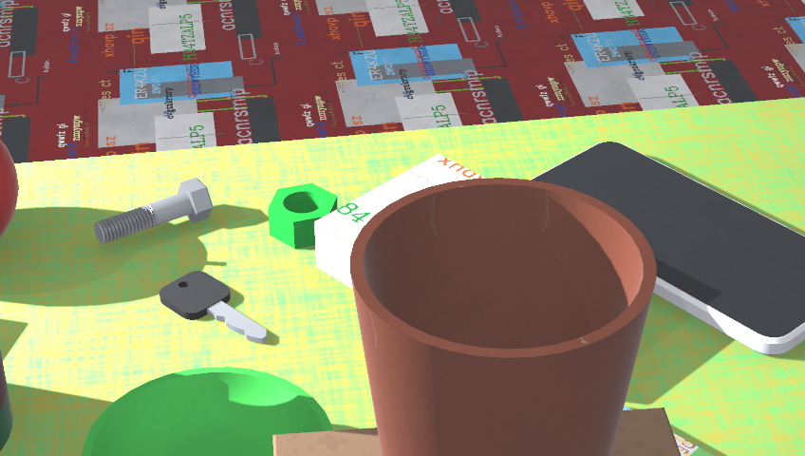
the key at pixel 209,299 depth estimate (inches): 24.7
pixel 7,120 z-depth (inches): 99.2
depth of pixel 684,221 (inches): 26.0
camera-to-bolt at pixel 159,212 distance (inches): 26.1
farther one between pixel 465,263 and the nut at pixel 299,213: nut at pixel 299,213
